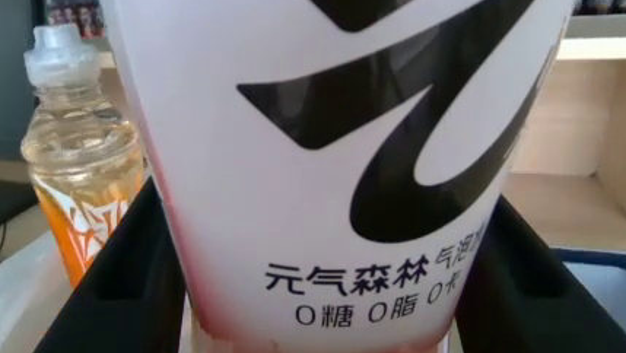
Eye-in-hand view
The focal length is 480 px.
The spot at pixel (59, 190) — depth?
Close to 24.8 centimetres.
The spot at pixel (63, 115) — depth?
Close to 24.3 centimetres.
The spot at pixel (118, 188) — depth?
Close to 26.2 centimetres.
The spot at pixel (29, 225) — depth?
Close to 49.7 centimetres.
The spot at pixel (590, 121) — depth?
Close to 52.9 centimetres.
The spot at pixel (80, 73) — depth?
Close to 24.2 centimetres.
